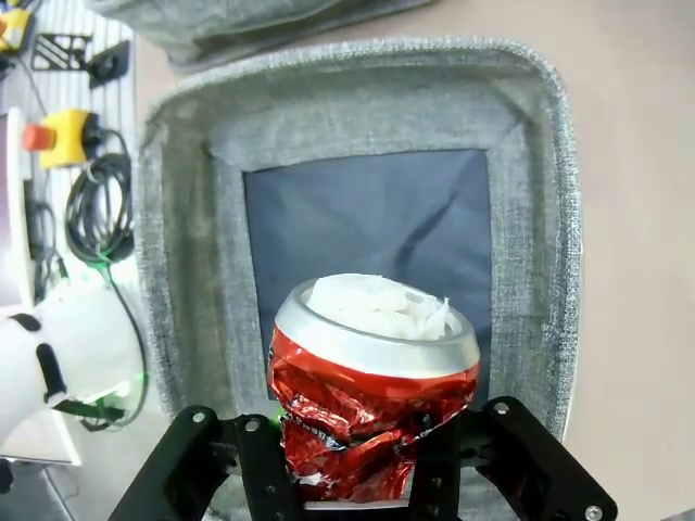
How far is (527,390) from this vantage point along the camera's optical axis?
224 mm

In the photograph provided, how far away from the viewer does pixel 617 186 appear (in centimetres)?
21.4

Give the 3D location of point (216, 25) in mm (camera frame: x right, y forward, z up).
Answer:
(-78, 194, 144)

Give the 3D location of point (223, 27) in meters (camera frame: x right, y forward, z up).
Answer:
(-0.075, 0.198, 0.144)

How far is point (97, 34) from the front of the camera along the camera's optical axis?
0.438 metres

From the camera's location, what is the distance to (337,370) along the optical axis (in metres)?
0.096

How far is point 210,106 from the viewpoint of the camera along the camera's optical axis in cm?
22.3

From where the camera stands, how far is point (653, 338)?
220mm

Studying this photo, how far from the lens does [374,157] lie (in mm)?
241

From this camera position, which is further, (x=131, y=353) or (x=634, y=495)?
(x=131, y=353)

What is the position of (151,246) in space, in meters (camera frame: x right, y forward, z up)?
(-0.112, 0.207, 0.012)

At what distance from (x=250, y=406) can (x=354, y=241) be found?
0.499 ft

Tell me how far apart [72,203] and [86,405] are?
0.944 ft

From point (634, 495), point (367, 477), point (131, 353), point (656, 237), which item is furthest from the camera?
point (131, 353)

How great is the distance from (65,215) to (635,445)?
704 mm

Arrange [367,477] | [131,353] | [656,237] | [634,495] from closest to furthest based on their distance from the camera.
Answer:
[367,477], [656,237], [634,495], [131,353]

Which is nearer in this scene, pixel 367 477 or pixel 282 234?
pixel 367 477

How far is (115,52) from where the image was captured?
433 millimetres

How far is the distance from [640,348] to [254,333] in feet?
0.926

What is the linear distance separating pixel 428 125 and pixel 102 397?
553mm

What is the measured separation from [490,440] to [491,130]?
0.595ft

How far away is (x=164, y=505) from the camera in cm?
7.1

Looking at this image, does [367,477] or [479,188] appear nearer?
[367,477]
